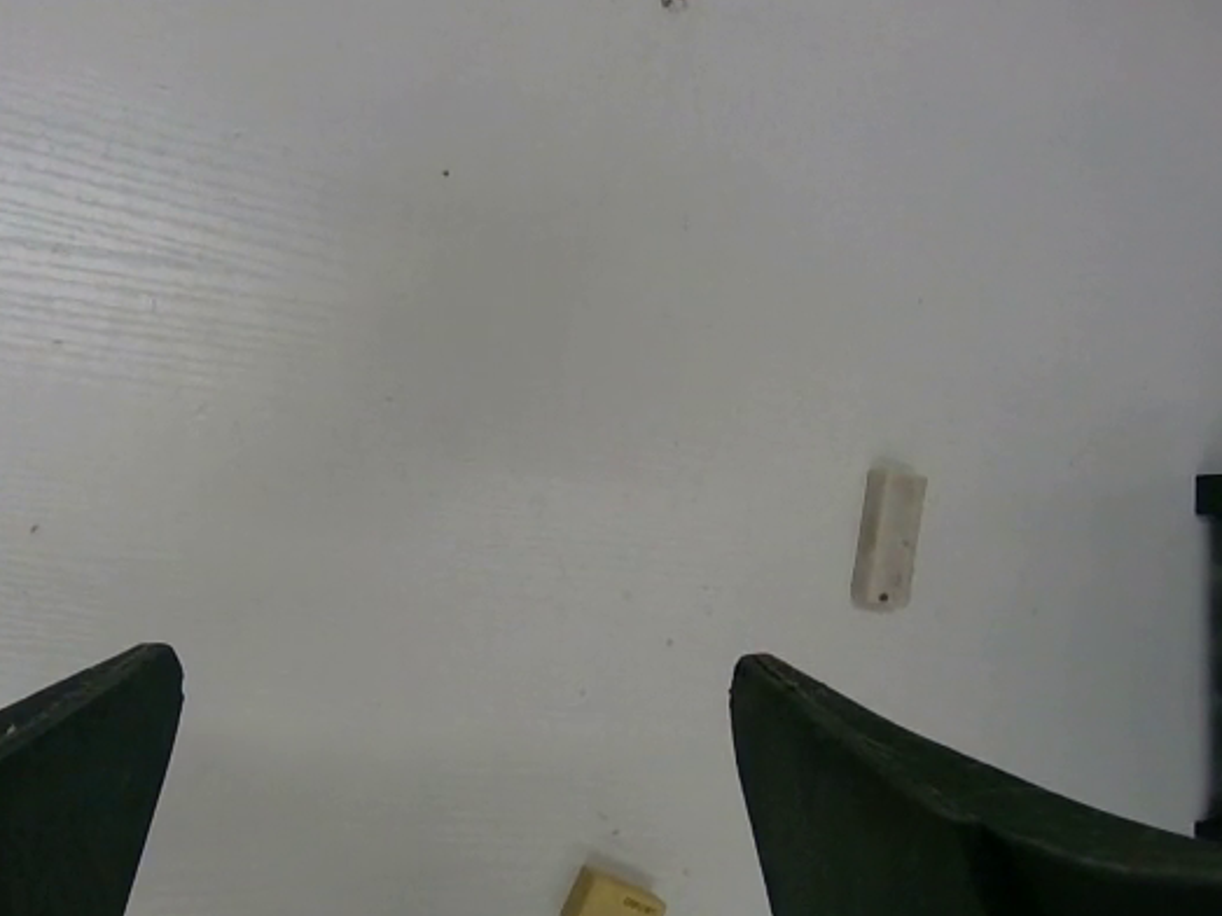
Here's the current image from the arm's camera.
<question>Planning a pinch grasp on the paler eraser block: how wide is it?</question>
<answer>24 mm</answer>
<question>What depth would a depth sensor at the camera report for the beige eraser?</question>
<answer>326 mm</answer>
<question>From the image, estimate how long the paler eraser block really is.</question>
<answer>58 mm</answer>
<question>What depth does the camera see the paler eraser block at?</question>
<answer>360 mm</answer>
